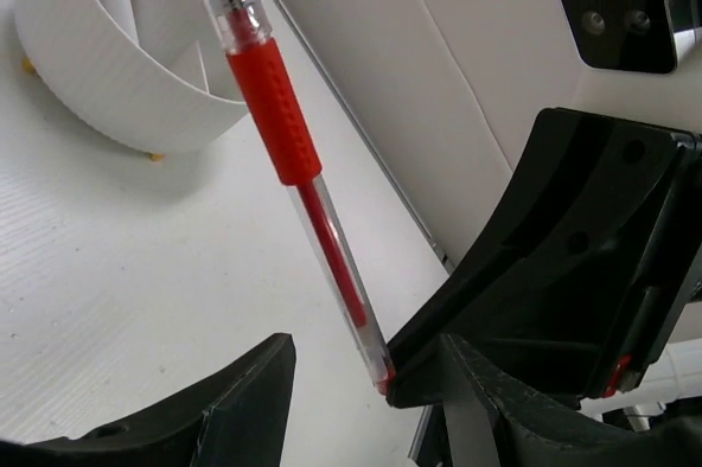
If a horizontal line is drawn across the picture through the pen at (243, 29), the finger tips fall below it.
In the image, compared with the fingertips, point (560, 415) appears lower.
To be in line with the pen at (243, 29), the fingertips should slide 2 cm to the left.
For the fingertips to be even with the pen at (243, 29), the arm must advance 1 cm.
